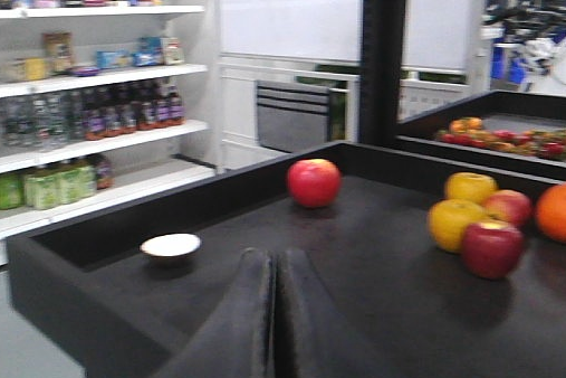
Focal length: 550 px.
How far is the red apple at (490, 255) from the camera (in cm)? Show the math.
Actual size ≈ 7.9 cm
Endpoints: (486, 278), (497, 221)
Apparent size = √((497 − 486)² + (278 − 221)²) = 58 px
Depth = focal length × actual size ÷ apparent size = 550 × 7.9 ÷ 58 = 74.9 cm
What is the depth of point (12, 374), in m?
1.657
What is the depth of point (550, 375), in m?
0.561
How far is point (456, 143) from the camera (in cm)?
139.8
